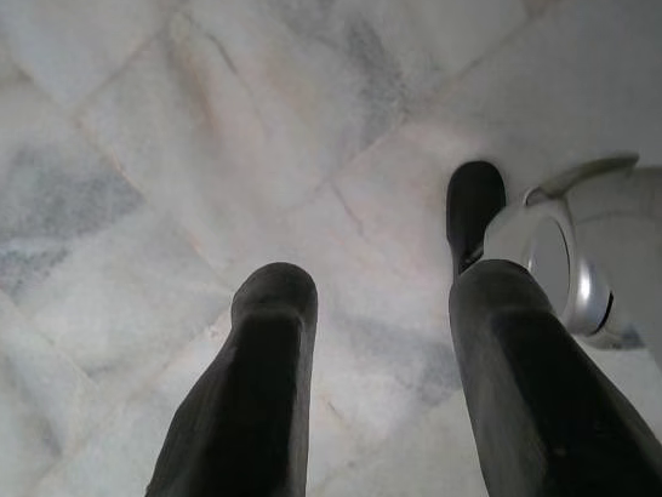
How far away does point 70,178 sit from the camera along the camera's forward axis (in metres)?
0.639

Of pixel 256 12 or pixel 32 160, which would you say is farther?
pixel 32 160

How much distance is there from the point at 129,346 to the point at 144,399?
77 mm

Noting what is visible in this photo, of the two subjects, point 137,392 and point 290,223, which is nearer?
point 290,223

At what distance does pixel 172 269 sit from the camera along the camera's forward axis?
64.0 centimetres

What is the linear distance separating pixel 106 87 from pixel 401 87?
0.360 m

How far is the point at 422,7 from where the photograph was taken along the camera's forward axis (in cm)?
57.3

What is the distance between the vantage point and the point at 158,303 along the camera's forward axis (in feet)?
2.129

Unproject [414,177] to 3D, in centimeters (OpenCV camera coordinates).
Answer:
(9.9, -8.4, 58.9)

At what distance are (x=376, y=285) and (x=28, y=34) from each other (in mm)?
526

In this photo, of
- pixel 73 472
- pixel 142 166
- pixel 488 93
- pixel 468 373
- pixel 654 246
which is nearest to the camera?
pixel 468 373

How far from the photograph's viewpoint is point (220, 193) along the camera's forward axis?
618 millimetres

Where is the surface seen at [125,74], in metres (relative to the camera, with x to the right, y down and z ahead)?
(-0.249, -0.211, 0.612)

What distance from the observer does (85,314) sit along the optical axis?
0.664 m

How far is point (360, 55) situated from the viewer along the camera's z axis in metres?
0.576

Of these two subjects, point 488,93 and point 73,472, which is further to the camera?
point 73,472

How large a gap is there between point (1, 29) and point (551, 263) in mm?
700

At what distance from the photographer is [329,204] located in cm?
60.4

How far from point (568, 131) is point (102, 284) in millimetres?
610

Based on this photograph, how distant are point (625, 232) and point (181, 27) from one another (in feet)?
1.846

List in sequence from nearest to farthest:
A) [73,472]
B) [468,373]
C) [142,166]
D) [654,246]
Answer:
[468,373]
[654,246]
[142,166]
[73,472]

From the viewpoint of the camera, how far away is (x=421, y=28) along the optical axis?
1.879 ft

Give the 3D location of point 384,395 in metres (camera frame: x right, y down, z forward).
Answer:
(0.070, 0.191, 0.631)
